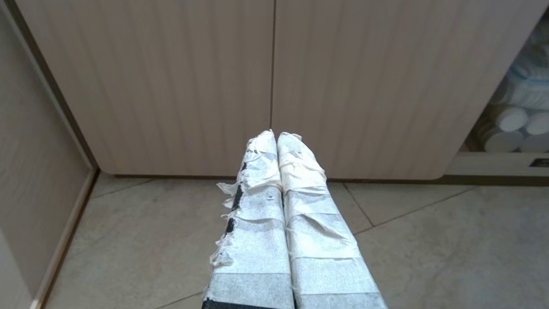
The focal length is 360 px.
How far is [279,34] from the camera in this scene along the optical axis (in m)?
0.613

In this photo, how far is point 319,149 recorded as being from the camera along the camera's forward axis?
82.4cm

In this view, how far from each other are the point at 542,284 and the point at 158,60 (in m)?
0.896

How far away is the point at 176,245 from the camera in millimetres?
813

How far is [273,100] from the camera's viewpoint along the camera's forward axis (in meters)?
0.720

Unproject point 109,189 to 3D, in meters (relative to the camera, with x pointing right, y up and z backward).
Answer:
(-0.432, -0.092, -0.922)

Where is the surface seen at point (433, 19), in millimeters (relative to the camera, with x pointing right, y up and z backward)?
(249, 212, -602)

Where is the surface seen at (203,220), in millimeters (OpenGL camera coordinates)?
(-171, -161, -865)

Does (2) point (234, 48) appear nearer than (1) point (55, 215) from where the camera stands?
Yes

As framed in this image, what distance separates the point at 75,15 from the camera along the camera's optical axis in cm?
58.6

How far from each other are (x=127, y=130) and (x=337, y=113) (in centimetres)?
45.1

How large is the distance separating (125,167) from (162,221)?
6.43 inches

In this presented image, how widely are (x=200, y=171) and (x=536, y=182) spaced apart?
2.782 ft

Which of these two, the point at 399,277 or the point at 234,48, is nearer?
the point at 234,48

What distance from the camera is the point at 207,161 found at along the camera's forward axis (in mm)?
855

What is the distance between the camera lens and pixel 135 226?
0.845 metres

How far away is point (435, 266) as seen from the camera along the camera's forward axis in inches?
31.95

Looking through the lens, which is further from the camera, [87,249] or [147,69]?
[87,249]

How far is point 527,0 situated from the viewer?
0.585 meters

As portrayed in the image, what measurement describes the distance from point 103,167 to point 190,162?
0.748ft

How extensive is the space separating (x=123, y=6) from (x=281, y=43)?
0.864ft

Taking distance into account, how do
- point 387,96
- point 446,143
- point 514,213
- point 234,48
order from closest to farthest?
1. point 234,48
2. point 387,96
3. point 446,143
4. point 514,213

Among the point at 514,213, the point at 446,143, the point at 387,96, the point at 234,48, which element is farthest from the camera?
the point at 514,213
